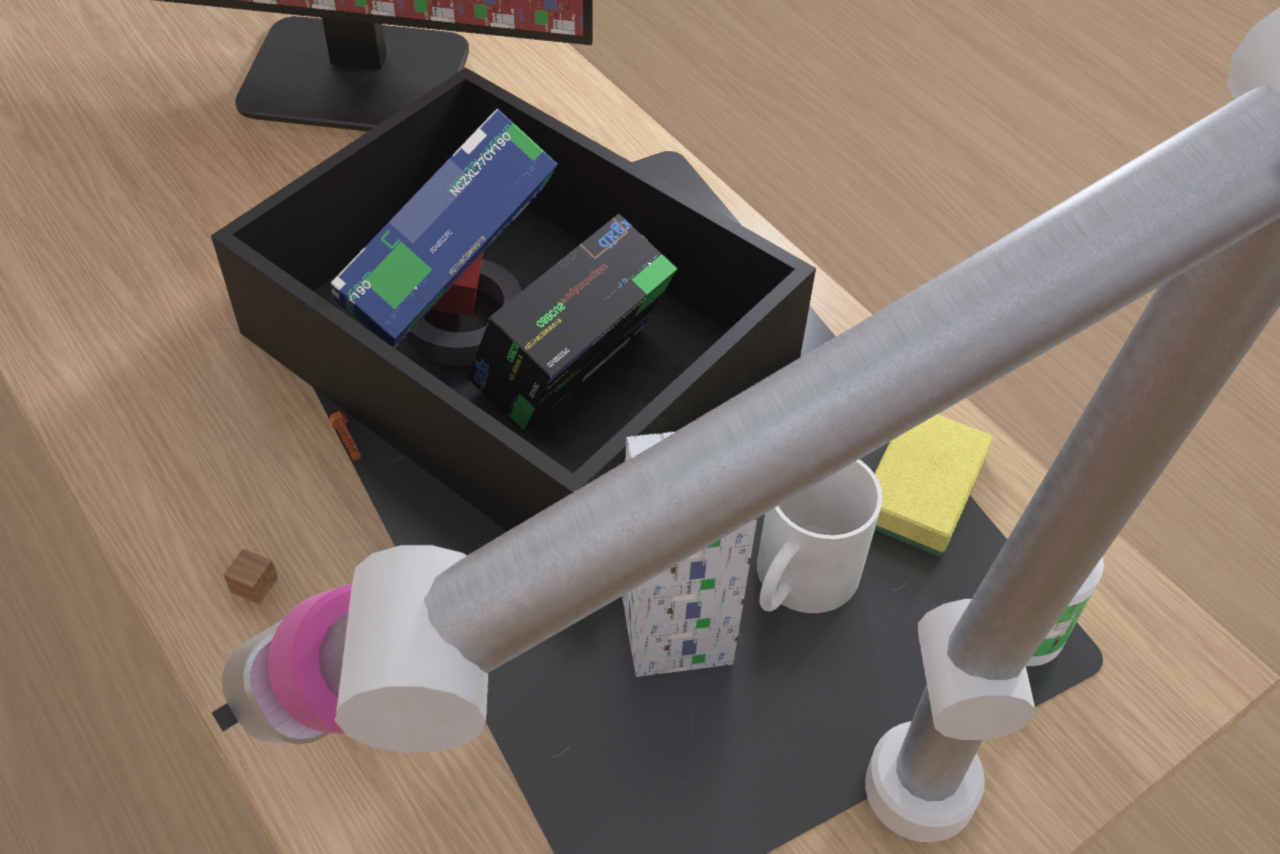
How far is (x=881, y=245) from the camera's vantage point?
2503 millimetres

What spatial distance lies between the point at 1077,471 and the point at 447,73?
977 millimetres

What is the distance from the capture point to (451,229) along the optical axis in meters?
1.102

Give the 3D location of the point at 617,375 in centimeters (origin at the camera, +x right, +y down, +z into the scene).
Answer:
(-2.0, -4.5, 119.4)

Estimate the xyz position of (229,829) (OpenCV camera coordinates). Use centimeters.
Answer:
(-53.9, 52.9, 178.8)

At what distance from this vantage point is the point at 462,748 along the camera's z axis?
978mm

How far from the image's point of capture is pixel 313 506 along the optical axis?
1105 millimetres

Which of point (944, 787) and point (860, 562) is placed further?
point (860, 562)

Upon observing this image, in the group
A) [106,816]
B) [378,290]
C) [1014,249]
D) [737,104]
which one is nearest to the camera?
[1014,249]

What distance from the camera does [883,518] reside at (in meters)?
1.086

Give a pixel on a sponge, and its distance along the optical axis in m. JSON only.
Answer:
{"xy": [929, 481], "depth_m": 1.096}

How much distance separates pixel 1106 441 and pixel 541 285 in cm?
56.3

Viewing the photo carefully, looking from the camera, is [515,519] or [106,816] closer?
[515,519]

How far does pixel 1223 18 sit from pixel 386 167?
2389 millimetres

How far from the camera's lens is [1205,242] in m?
0.491

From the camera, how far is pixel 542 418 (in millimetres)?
1162

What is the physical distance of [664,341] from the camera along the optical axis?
1220mm

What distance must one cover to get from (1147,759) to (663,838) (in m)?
0.357

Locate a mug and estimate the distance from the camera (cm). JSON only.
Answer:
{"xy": [814, 557], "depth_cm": 99.3}
